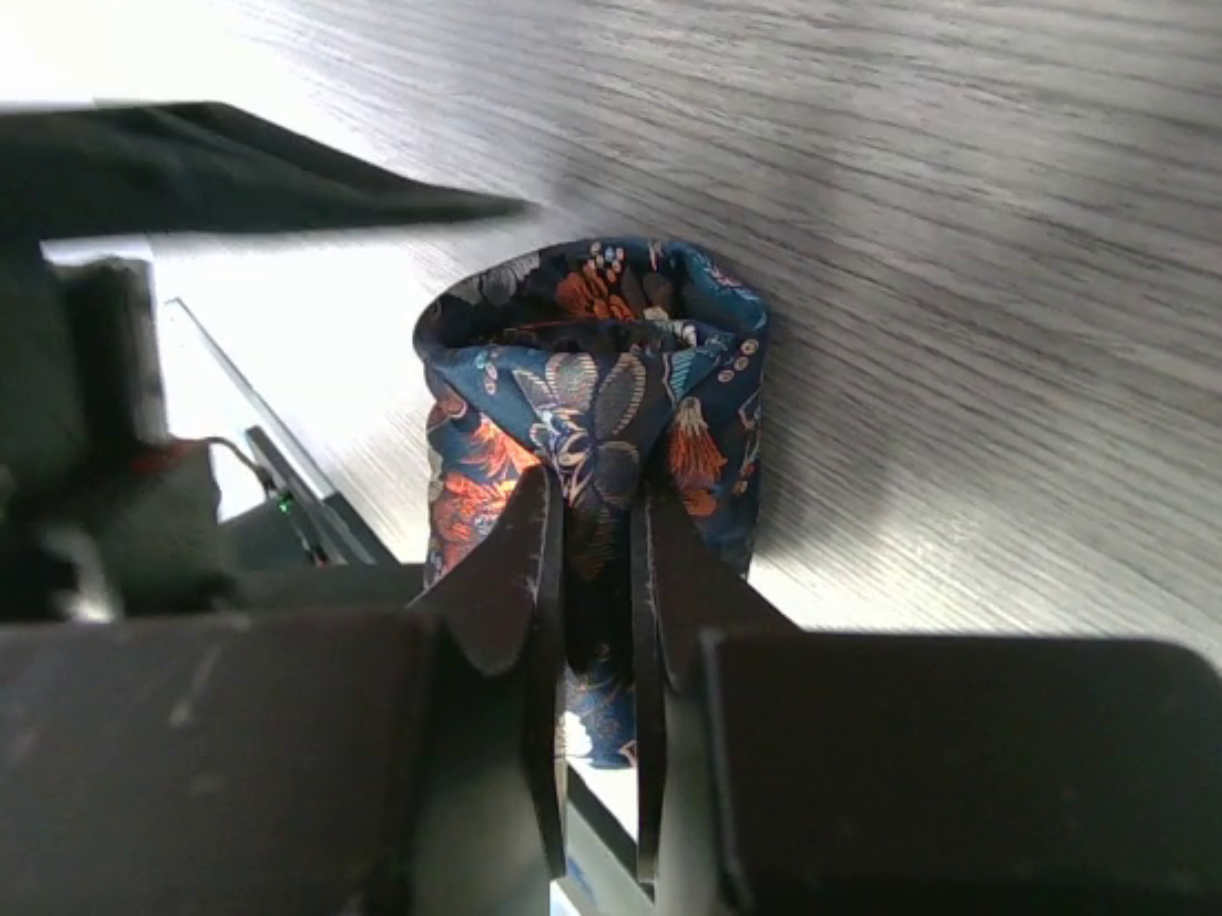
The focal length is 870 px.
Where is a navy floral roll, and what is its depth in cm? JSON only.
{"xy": [599, 360], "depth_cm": 13.2}
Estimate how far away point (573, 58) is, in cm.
17.0
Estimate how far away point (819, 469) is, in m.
0.163
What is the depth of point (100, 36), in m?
0.518
